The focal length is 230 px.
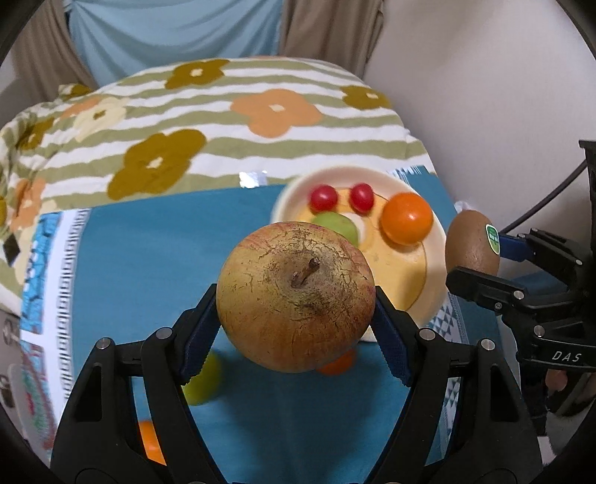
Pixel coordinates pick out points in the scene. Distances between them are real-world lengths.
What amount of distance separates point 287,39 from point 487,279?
138.2 centimetres

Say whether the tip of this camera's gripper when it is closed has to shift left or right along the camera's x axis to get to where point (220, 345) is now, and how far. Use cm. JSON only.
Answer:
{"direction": "left", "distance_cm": 6.8}

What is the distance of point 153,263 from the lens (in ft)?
0.669

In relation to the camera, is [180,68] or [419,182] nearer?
[419,182]

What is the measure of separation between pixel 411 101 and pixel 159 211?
109.4cm

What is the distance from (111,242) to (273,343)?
0.812ft

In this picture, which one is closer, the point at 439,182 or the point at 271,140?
the point at 439,182

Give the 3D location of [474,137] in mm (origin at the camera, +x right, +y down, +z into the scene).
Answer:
(641, -327, 596)

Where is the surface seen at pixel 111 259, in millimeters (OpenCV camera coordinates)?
(-209, 35, 194)

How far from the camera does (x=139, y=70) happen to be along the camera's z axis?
896 mm

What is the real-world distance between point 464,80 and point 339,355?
0.970 metres

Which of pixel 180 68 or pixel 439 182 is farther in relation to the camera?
pixel 180 68

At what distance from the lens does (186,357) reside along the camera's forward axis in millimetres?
62

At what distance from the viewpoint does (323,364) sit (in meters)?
0.082

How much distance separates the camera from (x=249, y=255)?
0.294 ft

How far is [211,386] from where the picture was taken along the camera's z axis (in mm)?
129

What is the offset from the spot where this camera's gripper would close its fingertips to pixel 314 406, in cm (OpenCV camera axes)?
(1.6, 12.4, 2.7)

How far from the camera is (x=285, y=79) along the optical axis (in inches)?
30.61

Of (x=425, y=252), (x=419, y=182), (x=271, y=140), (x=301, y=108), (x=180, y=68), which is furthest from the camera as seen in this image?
(x=180, y=68)

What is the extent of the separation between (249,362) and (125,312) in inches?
5.27

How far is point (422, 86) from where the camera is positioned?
0.755 m

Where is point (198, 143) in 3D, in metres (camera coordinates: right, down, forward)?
(-0.263, -0.225, 0.545)

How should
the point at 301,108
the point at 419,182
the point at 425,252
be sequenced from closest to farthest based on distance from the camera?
the point at 425,252
the point at 419,182
the point at 301,108

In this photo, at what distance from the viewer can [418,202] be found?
0.728 feet

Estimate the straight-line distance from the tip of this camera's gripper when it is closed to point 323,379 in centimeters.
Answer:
11.2

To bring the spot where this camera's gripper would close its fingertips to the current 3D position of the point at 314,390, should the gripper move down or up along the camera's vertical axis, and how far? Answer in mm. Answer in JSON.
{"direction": "down", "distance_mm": 110}

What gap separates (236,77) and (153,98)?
0.344 metres
